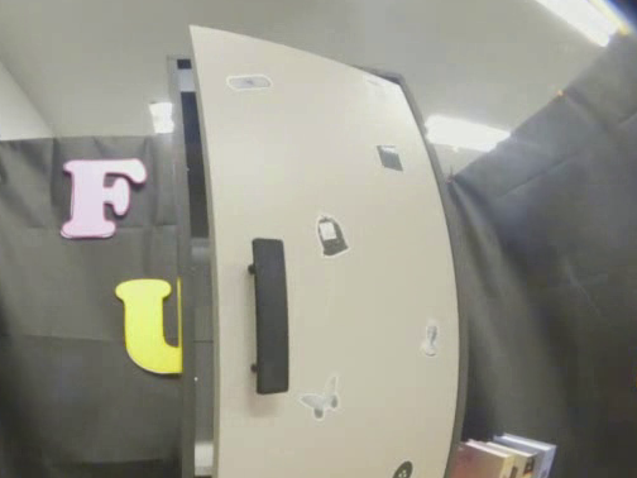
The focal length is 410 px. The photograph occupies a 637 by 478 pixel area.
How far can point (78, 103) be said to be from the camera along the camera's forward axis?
8.789ft

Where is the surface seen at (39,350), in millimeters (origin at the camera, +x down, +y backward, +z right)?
(364, -912, -782)

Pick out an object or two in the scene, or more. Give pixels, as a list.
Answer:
- black vertical handle (271, 314)
- white cabinet door (339, 347)

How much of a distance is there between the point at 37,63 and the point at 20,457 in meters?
2.793

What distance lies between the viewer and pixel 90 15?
191.0 centimetres

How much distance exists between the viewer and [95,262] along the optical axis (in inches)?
44.43

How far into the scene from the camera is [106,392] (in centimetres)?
95.2

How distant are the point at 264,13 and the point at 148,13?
71.6 centimetres

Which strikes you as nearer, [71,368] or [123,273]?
[71,368]

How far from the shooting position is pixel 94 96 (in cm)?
267.2

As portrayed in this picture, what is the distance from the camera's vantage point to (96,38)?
211.2 centimetres

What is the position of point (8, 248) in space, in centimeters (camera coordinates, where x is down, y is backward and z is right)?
(0.6, -99.3, -95.4)

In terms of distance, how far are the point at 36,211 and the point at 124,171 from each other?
36.5 cm

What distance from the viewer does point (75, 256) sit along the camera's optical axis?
1105mm

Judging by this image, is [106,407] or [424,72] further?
[424,72]

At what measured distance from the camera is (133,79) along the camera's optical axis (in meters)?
2.607

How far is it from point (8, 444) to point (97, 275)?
2.214 ft

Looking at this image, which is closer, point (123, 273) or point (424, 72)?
point (123, 273)
